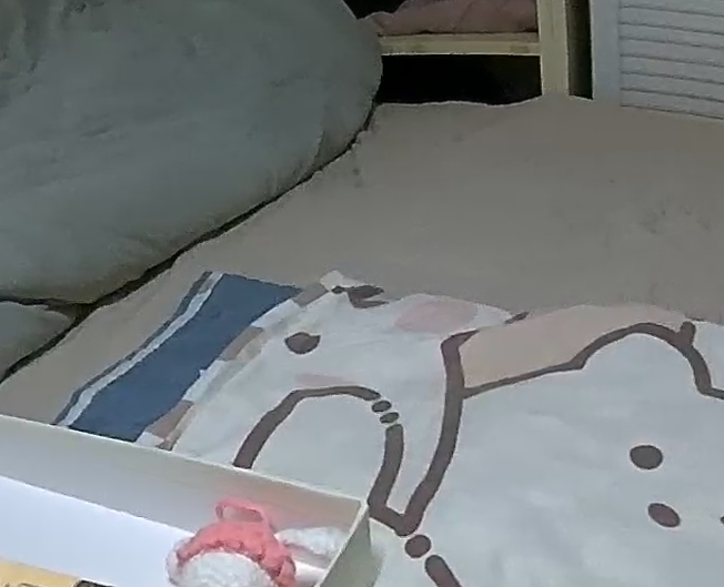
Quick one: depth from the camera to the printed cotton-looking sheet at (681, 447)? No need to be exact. About 429 millimeters
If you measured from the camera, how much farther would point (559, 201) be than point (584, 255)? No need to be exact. About 117 millimeters
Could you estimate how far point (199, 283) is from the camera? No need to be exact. About 688 millimeters
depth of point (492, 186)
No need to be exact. About 842 millimeters
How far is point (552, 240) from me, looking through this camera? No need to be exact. About 719 millimeters
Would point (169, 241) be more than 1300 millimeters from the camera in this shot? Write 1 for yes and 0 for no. 0
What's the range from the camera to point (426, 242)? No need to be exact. About 736 millimeters
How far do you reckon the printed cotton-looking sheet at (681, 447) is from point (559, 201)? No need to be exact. About 408 millimeters
